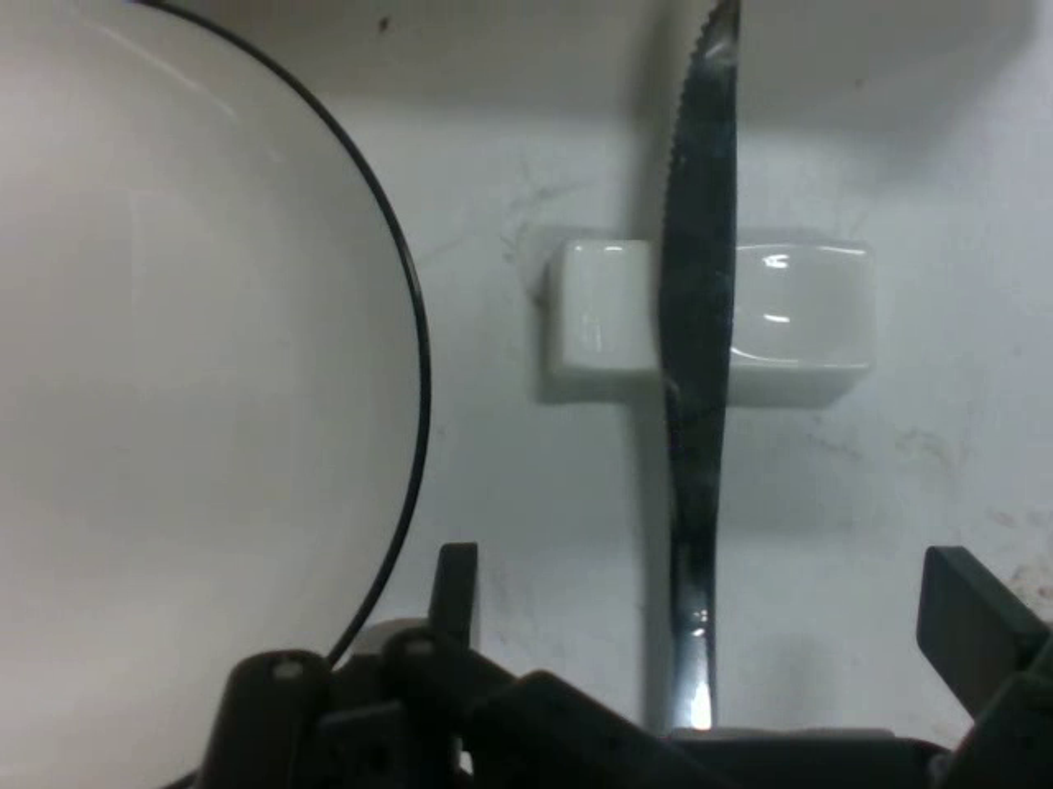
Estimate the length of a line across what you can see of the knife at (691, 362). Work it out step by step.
True size: about 1.5 cm
Endpoints: (660, 361), (729, 365)
Size in pixels = sqrt((729 - 660)^2 + (365 - 361)^2) = 69 px
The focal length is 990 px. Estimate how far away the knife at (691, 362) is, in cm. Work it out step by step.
Depth = focal length * true size / size in pixels = 990 * 1.5 / 69 = 21.5 cm
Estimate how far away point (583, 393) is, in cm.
23.3
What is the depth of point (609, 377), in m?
0.226
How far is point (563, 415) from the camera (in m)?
0.232
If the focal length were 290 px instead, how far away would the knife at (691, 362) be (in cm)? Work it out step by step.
Depth = focal length * true size / size in pixels = 290 * 1.5 / 69 = 6.3 cm
